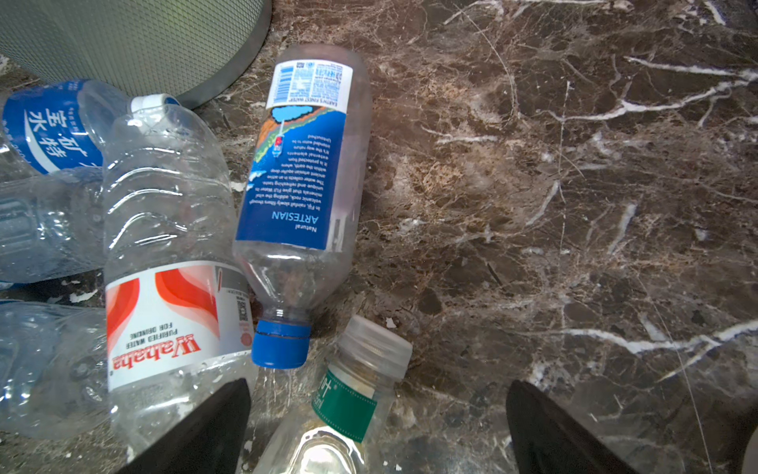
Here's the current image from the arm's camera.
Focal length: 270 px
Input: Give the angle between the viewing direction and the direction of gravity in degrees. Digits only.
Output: 17
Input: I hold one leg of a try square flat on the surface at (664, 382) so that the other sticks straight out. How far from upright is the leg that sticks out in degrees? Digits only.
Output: 0
